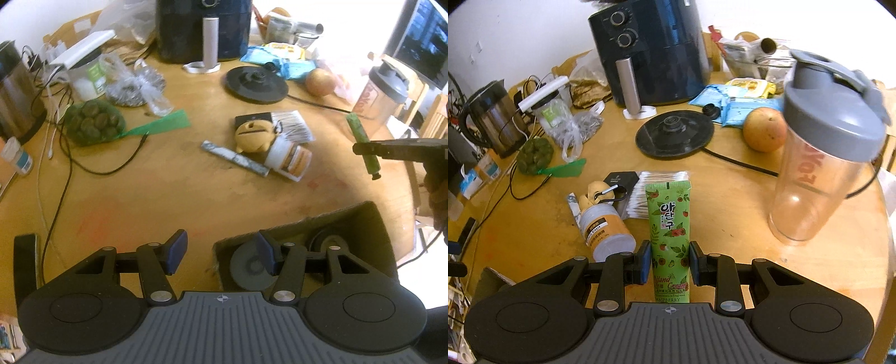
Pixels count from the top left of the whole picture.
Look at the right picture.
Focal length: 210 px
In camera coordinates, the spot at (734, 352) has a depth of 39 mm.
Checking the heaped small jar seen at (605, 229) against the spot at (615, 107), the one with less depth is the heaped small jar seen at (605, 229).
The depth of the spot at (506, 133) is 424 mm.
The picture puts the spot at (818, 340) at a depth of 36 mm.
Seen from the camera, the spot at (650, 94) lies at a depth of 421 mm.
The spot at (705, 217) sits 246 mm from the camera.
